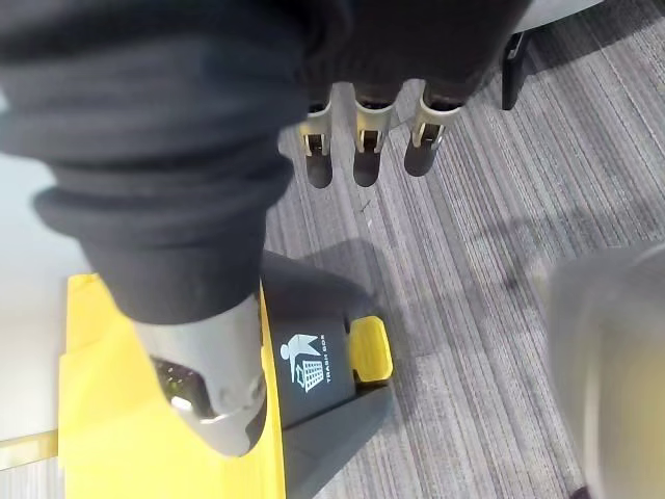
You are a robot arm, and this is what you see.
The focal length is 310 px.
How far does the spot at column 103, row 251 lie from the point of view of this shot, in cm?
It's about 5.4 centimetres away.
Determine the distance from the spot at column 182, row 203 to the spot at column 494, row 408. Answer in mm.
Around 631 millimetres.
